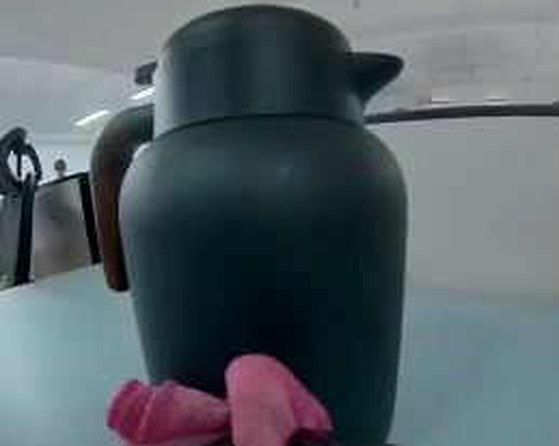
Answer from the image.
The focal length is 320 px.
what depth is the kettle at (266, 231) at
Use mm. Reply in plain English.

About 97 mm.

If I'm looking through this camera, how far away is the spot at (380, 42) (mm)? Reply in plain English.

It's roughly 4866 mm from the lens.

What depth would a depth sensor at the camera report for the spot at (523, 16) (mm)? Reply in plain English.

The camera is 3726 mm from the spot at (523, 16).

How far does the camera sit from the spot at (253, 313) (mm)? Reply in plain English.

I'd estimate 100 mm.

What's the camera's distance to the spot at (374, 197) (mm)? Reply in plain English.

Roughly 106 mm from the viewpoint.

Which is farther out, the spot at (430, 272) or the spot at (236, 207)? Reply in plain English.

I think the spot at (430, 272).

Give the depth of the spot at (281, 235) relative to the camera. Use mm. Reply in plain English.

Estimated at 97 mm.

Can you measure the kettle at (266, 231) to the spot at (253, 313) (mm)? Reply in plain English.

I'd say 27 mm.

